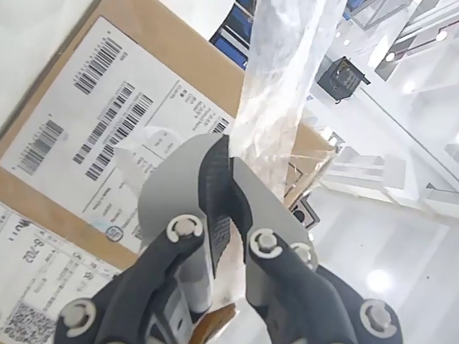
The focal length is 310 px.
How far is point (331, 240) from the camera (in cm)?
686.8
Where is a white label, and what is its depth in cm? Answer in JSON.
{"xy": [112, 89], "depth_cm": 17.0}
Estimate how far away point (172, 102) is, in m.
0.175
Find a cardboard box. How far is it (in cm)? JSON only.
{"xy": [41, 226], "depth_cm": 17.8}
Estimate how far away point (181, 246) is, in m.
0.084
